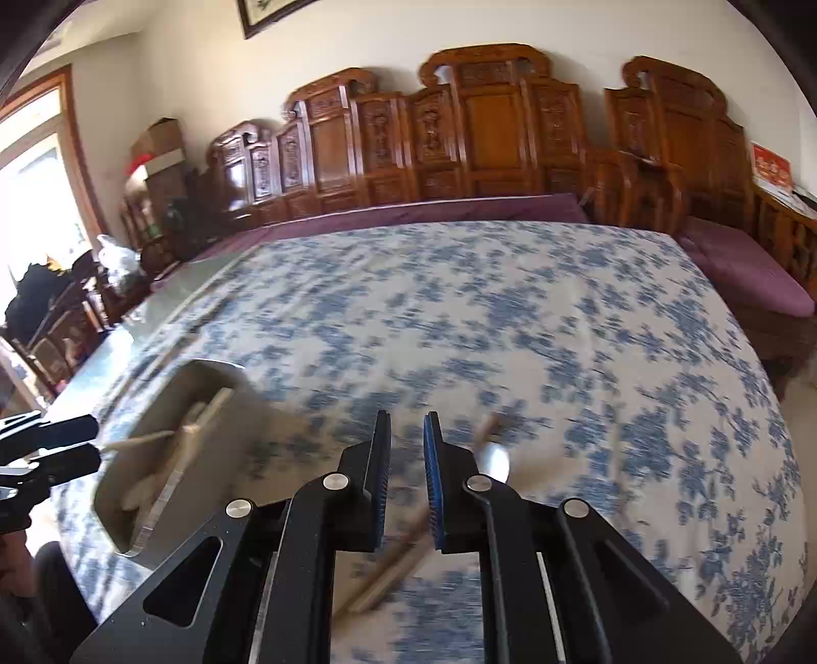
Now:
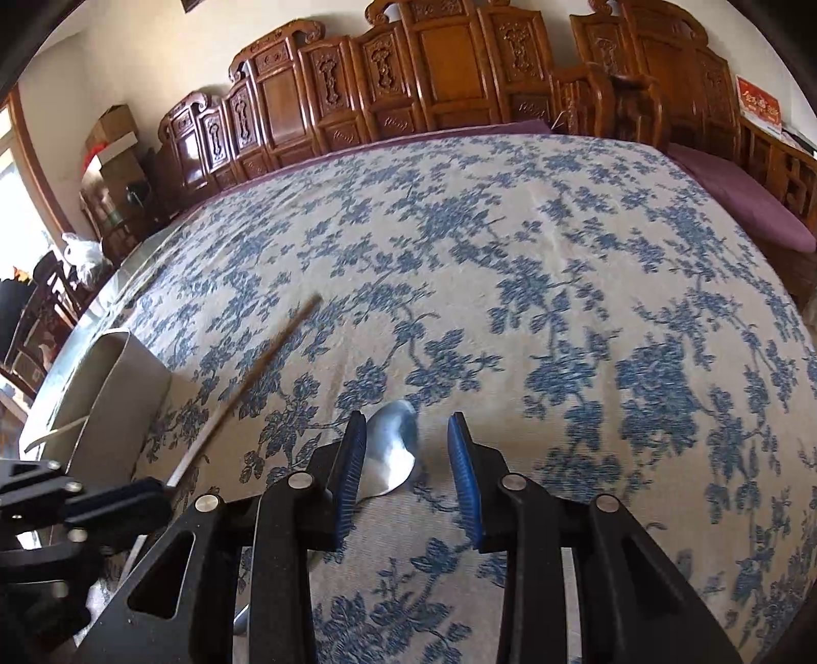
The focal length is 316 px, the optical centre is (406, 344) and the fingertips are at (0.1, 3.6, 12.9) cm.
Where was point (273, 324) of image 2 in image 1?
[375, 380]
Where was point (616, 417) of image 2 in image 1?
[618, 458]
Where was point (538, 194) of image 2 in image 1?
[575, 290]
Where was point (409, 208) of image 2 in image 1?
[474, 294]
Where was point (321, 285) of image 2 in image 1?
[413, 353]
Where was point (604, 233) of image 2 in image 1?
[622, 328]
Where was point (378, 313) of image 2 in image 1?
[463, 382]
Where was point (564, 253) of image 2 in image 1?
[593, 346]
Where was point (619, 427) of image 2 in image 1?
[620, 464]
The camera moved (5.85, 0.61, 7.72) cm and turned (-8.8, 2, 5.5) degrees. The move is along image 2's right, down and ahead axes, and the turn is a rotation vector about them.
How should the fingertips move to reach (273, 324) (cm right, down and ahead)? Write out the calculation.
Match in image 1: (375, 380)
Lens distortion: too large to triangulate
Estimated depth ≈ 21.6 cm
Right of the camera ≈ -9.7 cm
Down from the camera ≈ -1.5 cm
Offset = (right, down, depth) − fingertips = (-9.7, -1.5, 21.6) − (0.1, 3.6, 12.9) = (-9.8, -5.1, 8.7) cm
Between the fingers? no
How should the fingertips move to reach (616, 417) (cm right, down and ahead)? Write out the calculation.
Match in image 1: (618, 458)
Lens distortion: too large to triangulate
Estimated depth ≈ 11.6 cm
Right of the camera ≈ 9.4 cm
Down from the camera ≈ 3.3 cm
Offset = (right, down, depth) − fingertips = (9.4, 3.3, 11.6) − (0.1, 3.6, 12.9) = (9.3, -0.3, -1.3) cm
Between the fingers? no
